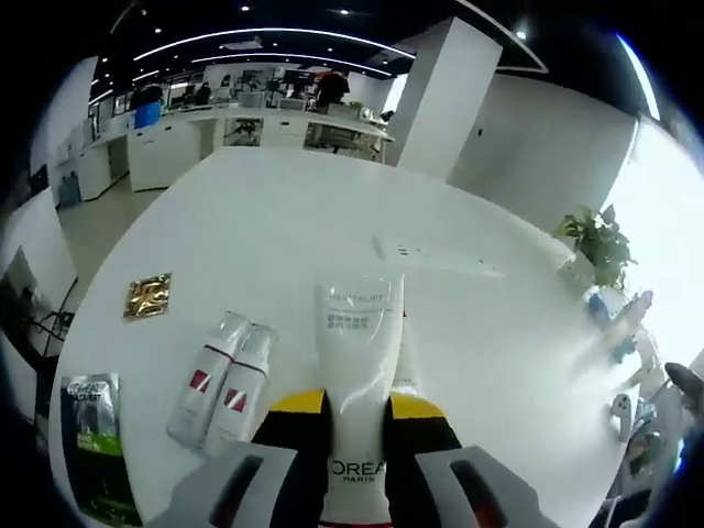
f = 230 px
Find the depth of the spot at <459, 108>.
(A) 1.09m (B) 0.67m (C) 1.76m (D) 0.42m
(C) 1.76m
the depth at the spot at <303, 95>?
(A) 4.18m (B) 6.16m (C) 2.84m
(C) 2.84m
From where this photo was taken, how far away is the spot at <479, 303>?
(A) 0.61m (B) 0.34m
(B) 0.34m
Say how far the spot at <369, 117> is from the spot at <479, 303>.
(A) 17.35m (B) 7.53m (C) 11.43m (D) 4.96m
(D) 4.96m
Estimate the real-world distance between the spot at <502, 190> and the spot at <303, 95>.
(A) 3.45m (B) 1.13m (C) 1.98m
(A) 3.45m
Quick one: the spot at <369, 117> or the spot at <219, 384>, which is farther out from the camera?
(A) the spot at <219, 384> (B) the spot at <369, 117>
(B) the spot at <369, 117>
